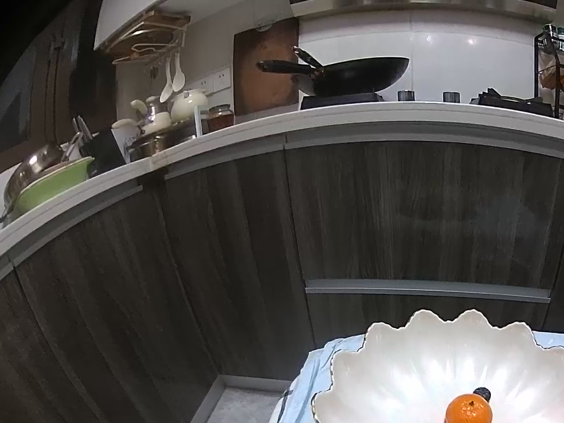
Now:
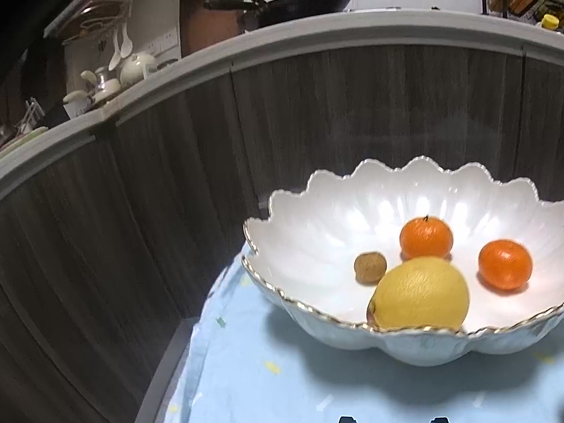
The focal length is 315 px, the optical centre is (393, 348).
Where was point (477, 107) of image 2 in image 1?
[527, 216]
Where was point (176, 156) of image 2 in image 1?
[225, 226]
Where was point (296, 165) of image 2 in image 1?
[345, 253]
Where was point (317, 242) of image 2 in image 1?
[372, 402]
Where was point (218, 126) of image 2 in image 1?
[270, 204]
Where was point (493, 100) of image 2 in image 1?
[543, 210]
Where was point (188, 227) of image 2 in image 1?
[233, 295]
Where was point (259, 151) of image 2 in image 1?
[309, 238]
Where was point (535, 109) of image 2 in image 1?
out of view
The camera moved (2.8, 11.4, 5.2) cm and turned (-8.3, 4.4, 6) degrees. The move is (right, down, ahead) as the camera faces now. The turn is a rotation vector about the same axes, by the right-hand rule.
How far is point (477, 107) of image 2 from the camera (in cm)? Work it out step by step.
Match in image 1: (527, 216)
Lens distortion: too large to triangulate
Estimated depth ≈ 48.1 cm
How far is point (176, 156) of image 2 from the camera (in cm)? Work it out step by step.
Match in image 1: (225, 226)
Lens distortion: too large to triangulate
Estimated depth ≈ 49.1 cm
